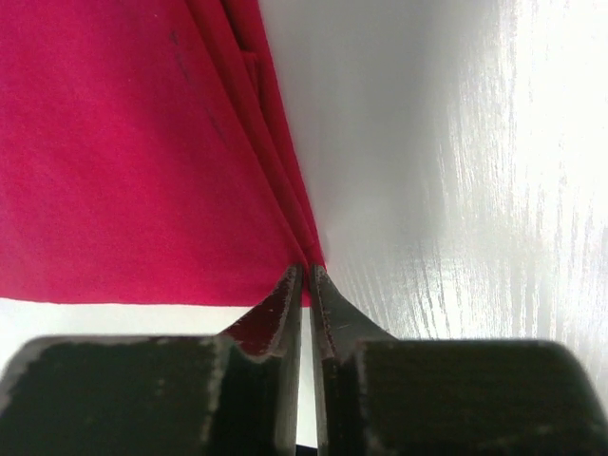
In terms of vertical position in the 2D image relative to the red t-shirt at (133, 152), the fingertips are further down.
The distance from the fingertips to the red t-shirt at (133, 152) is 8.9 centimetres.
